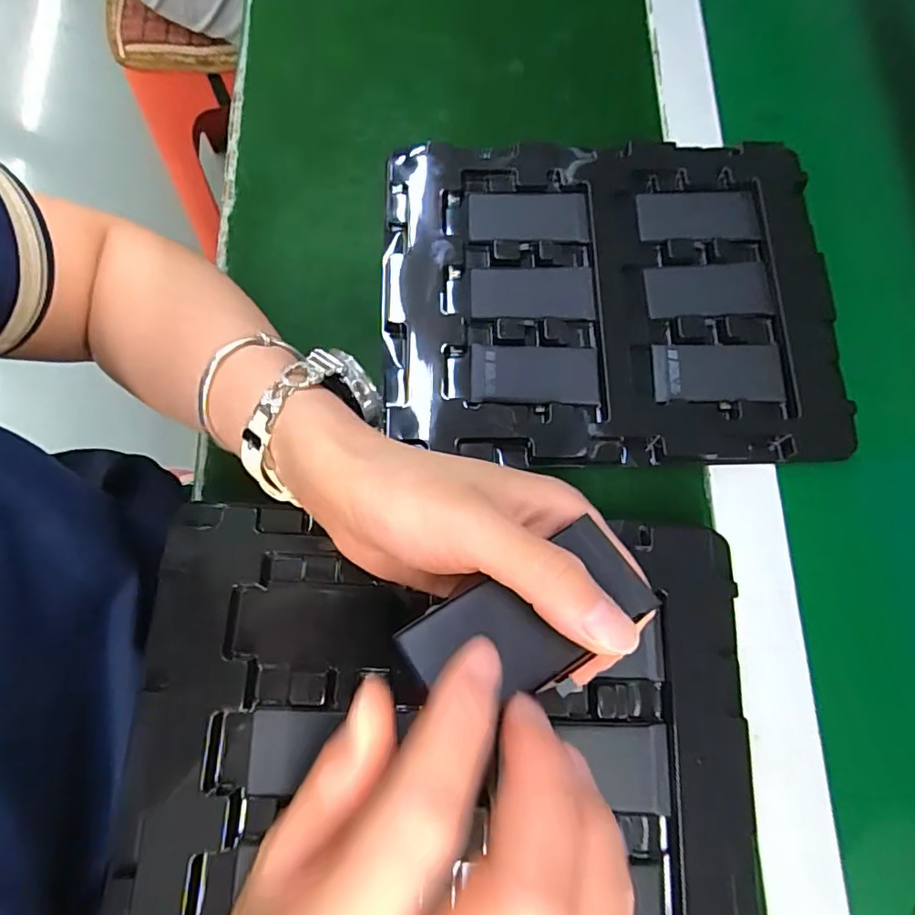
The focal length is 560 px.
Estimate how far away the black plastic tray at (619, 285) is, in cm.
34.5
